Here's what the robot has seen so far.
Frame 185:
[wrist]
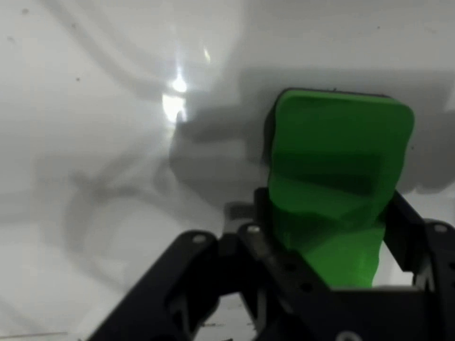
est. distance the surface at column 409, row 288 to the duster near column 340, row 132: 6 centimeters.
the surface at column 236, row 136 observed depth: 16 centimeters.
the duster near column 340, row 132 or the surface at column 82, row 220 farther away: The surface at column 82, row 220.
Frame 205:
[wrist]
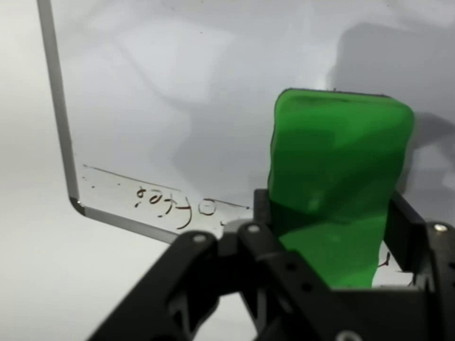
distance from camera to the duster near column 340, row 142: 14 centimeters.
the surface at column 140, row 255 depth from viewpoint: 36 centimeters.
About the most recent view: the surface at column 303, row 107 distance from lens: 14 centimeters.
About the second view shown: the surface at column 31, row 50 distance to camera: 33 centimeters.
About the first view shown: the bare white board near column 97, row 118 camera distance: 15 centimeters.
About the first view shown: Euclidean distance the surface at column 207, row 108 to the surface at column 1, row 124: 8 centimeters.
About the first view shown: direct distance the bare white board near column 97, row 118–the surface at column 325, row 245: 11 centimeters.
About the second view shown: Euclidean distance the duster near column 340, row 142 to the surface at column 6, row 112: 35 centimeters.
